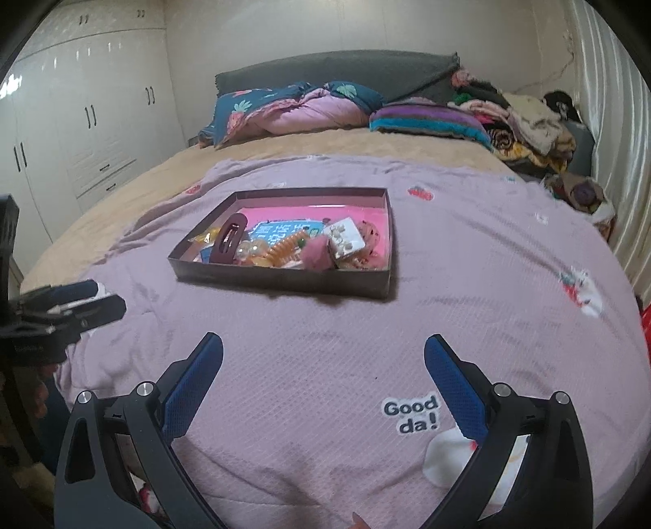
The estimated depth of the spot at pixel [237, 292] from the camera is 29.4 centimeters.
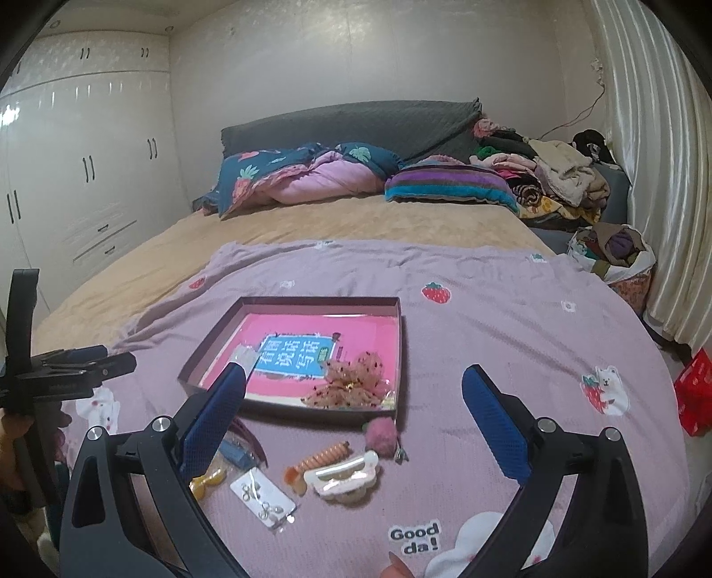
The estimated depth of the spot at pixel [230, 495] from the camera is 20.9 centimeters.
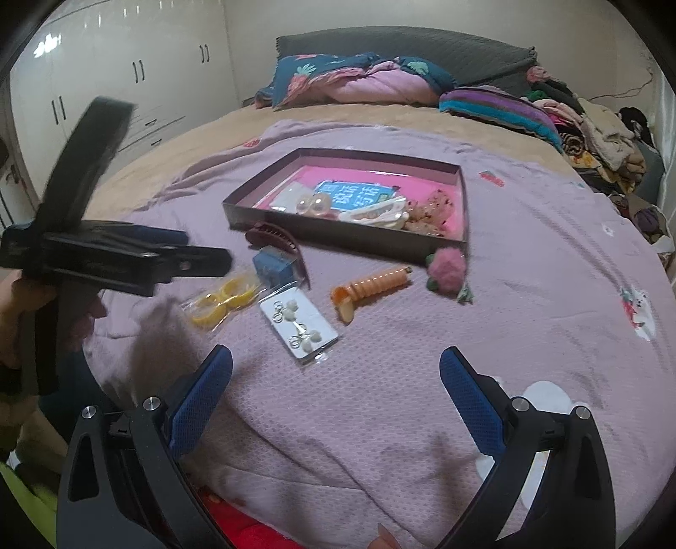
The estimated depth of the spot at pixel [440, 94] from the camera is 100.0 centimeters.
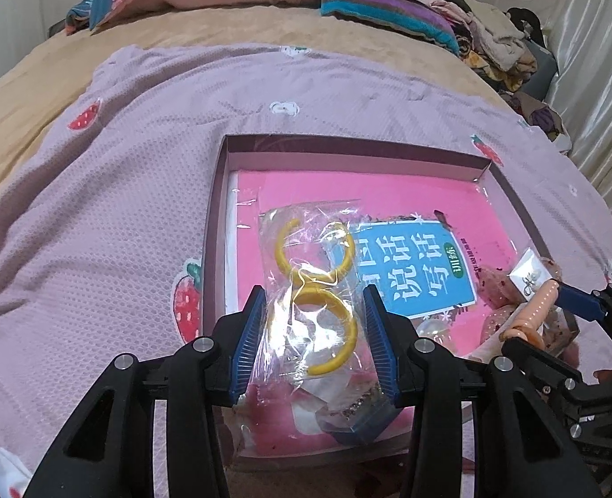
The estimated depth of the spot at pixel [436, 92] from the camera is 42.0 centimeters.
